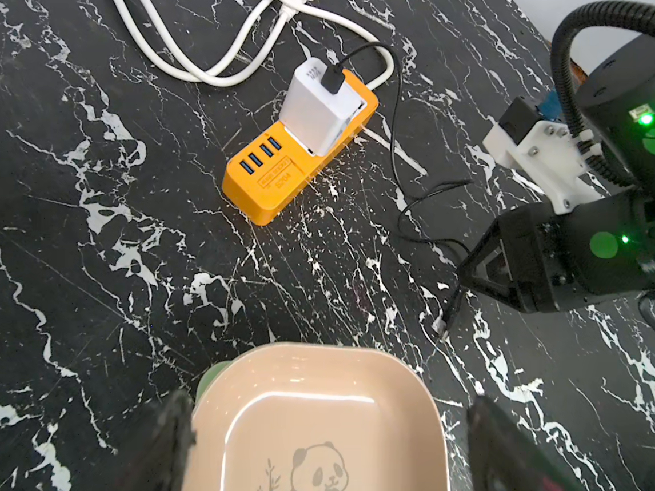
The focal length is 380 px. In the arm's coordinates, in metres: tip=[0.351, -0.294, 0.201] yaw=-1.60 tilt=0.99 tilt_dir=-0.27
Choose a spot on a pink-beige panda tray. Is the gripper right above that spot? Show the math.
Pink-beige panda tray: pixel (315, 430)
Where the gripper would land: (245, 414)
Gap right in the picture ≈ 0.044 m
Gap up in the picture ≈ -0.008 m
Picture right, in the arm's axes = (cos(yaw), sin(yaw)) = (cos(-1.60), sin(-1.60)) = (-0.029, -1.000)
Picture up, in the arm's axes = (-sin(yaw), cos(yaw)) = (1.000, -0.029)
Move = gap right * picture right + gap up * picture up = 0.044 * (-0.029, -1.000) + (-0.008) * (1.000, -0.029) = (-0.009, -0.044) m
Target = tip + move = (0.351, -0.294) + (-0.009, -0.044) = (0.342, -0.338) m
Length of the move = sqrt((-0.009)^2 + (-0.044)^2) = 0.045 m
Lined up (within 0.02 m)? 0.045 >= 0.02, so no
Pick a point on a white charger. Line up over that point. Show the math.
White charger: pixel (315, 115)
Where the gripper would land: (245, 414)
Gap right in the picture ≈ 0.030 m
Gap up in the picture ≈ 0.183 m
Picture right, in the arm's axes = (cos(yaw), sin(yaw)) = (cos(-1.60), sin(-1.60)) = (-0.029, -1.000)
Picture up, in the arm's axes = (-sin(yaw), cos(yaw)) = (1.000, -0.029)
Move = gap right * picture right + gap up * picture up = 0.030 * (-0.029, -1.000) + 0.183 * (1.000, -0.029) = (0.182, -0.035) m
Target = tip + move = (0.351, -0.294) + (0.182, -0.035) = (0.533, -0.329) m
Length of the move = sqrt(0.182^2 + (-0.035)^2) = 0.185 m
Already lined up (within 0.02 m)? 0.185 >= 0.02, so no
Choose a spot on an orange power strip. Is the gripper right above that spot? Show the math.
Orange power strip: pixel (287, 175)
Where the gripper would land: (245, 414)
Gap right in the picture ≈ 0.019 m
Gap up in the picture ≈ 0.153 m
Picture right, in the arm's axes = (cos(yaw), sin(yaw)) = (cos(-1.60), sin(-1.60)) = (-0.029, -1.000)
Picture up, in the arm's axes = (-sin(yaw), cos(yaw)) = (1.000, -0.029)
Move = gap right * picture right + gap up * picture up = 0.019 * (-0.029, -1.000) + 0.153 * (1.000, -0.029) = (0.152, -0.023) m
Target = tip + move = (0.351, -0.294) + (0.152, -0.023) = (0.503, -0.317) m
Length of the move = sqrt(0.152^2 + (-0.023)^2) = 0.154 m
Lined up (within 0.02 m)? 0.154 >= 0.02, so no
